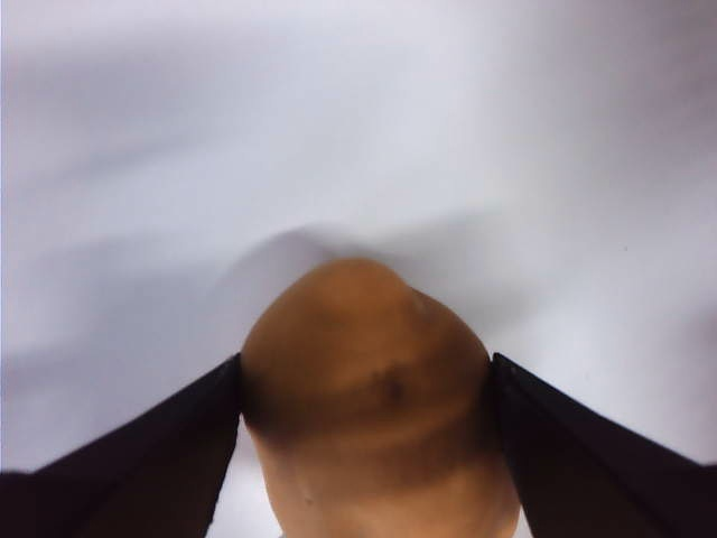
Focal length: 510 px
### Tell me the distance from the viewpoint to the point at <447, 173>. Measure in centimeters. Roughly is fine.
It's 18 centimeters away.

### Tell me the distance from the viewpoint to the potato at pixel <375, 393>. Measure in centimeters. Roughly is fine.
It's 11 centimeters away.

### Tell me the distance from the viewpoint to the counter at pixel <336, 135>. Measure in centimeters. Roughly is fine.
It's 17 centimeters away.

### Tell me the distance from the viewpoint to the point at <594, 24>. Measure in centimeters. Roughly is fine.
It's 19 centimeters away.

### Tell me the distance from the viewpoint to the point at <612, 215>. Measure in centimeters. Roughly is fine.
It's 19 centimeters away.

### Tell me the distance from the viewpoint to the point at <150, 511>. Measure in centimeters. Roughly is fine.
It's 9 centimeters away.

